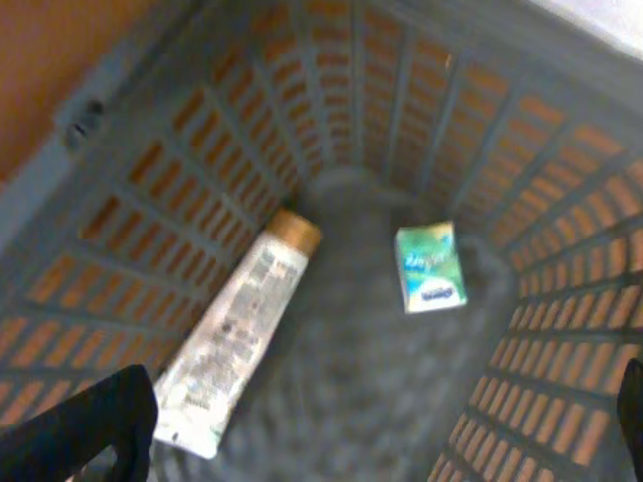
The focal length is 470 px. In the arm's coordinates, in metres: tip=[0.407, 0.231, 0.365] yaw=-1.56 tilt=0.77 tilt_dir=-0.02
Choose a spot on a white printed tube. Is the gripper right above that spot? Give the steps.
White printed tube: at (204, 379)
Where the gripper would land: (375, 378)
Error right in the picture ≈ -0.140 m
Error up in the picture ≈ -0.003 m
Picture right, in the arm's axes = (cos(yaw), sin(yaw)) = (cos(-1.56), sin(-1.56)) = (0.011, -1.000)
Picture up, in the arm's axes = (-sin(yaw), cos(yaw)) = (1.000, 0.011)
Move = error right * picture right + error up * picture up = -0.140 * (0.011, -1.000) + (-0.003) * (1.000, 0.011) = (-0.005, 0.140) m
Target = tip + move = (0.407, 0.231) + (-0.005, 0.140) = (0.402, 0.371) m
Distance to move = sqrt((-0.005)^2 + 0.140^2) = 0.140 m
Lined up (within 0.02 m)? 0.140 >= 0.02, so no
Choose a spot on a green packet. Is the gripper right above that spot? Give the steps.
Green packet: at (426, 249)
Where the gripper would land: (375, 378)
Error right in the picture ≈ 0.043 m
Error up in the picture ≈ 0.111 m
Picture right, in the arm's axes = (cos(yaw), sin(yaw)) = (cos(-1.56), sin(-1.56)) = (0.011, -1.000)
Picture up, in the arm's axes = (-sin(yaw), cos(yaw)) = (1.000, 0.011)
Move = error right * picture right + error up * picture up = 0.043 * (0.011, -1.000) + 0.111 * (1.000, 0.011) = (0.111, -0.042) m
Target = tip + move = (0.407, 0.231) + (0.111, -0.042) = (0.518, 0.189) m
Distance to move = sqrt(0.111^2 + (-0.042)^2) = 0.119 m
Lined up (within 0.02 m)? 0.119 >= 0.02, so no
